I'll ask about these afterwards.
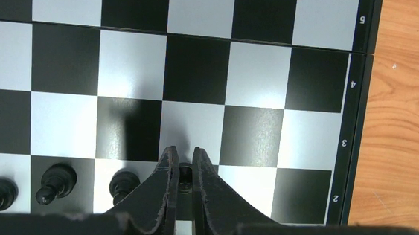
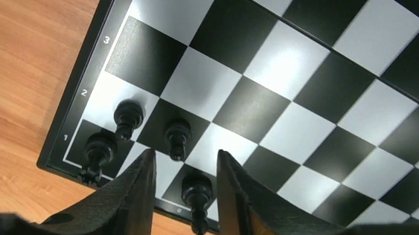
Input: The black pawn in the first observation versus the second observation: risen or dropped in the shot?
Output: dropped
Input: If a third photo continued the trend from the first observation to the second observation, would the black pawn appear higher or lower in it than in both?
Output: higher
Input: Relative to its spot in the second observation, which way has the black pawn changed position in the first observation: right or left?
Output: left
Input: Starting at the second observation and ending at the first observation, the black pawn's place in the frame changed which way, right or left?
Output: left
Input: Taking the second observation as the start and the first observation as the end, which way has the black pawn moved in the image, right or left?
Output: left
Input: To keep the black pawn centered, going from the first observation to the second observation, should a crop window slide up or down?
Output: up
